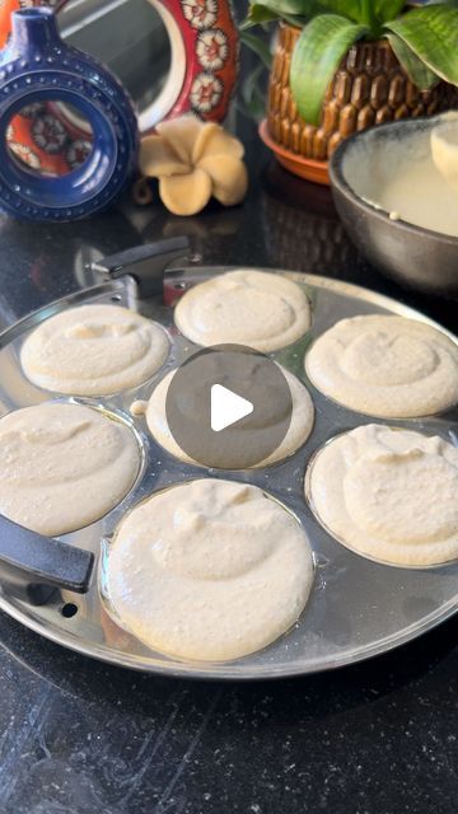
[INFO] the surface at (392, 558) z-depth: 0.624m
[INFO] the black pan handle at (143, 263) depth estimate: 0.778m
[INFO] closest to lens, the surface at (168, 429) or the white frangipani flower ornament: The surface at (168, 429)
